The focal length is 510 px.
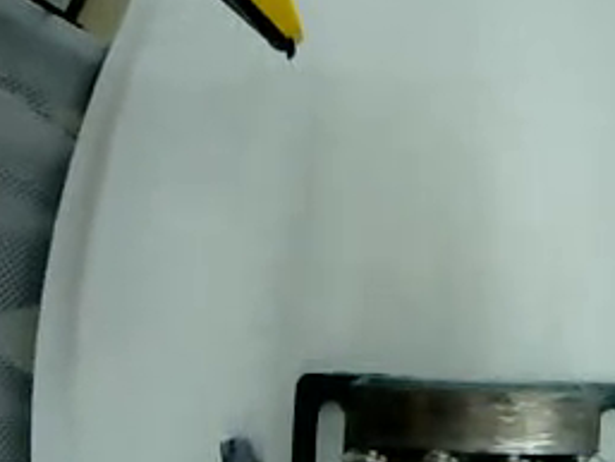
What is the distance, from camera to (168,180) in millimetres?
253

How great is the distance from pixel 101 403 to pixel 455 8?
0.874 ft

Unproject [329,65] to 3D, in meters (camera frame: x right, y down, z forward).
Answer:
(0.008, -0.083, 0.246)

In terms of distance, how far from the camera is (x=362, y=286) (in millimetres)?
207

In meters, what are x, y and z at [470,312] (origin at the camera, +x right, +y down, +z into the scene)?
(0.064, 0.032, 0.191)

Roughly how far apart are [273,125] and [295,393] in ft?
0.410

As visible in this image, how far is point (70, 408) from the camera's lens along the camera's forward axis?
0.766 ft

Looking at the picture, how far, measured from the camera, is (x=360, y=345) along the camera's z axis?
0.655 feet

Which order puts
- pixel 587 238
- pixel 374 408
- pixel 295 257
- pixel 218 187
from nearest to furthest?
1. pixel 374 408
2. pixel 587 238
3. pixel 295 257
4. pixel 218 187

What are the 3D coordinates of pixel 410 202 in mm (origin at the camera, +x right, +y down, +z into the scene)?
(43, -12, 212)

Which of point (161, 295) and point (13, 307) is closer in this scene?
point (161, 295)

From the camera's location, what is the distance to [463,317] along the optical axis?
19.1 cm

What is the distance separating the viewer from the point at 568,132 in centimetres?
20.1

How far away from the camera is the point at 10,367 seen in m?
0.265

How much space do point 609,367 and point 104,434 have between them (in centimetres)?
23.1

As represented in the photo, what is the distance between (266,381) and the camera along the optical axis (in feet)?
0.678

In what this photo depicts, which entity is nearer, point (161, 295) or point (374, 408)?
point (374, 408)

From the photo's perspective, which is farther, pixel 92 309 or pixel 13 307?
pixel 13 307

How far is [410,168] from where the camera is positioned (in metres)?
0.217

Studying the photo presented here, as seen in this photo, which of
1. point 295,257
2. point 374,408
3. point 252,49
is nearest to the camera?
point 374,408

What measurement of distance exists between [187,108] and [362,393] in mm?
181

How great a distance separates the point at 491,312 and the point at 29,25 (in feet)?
1.016
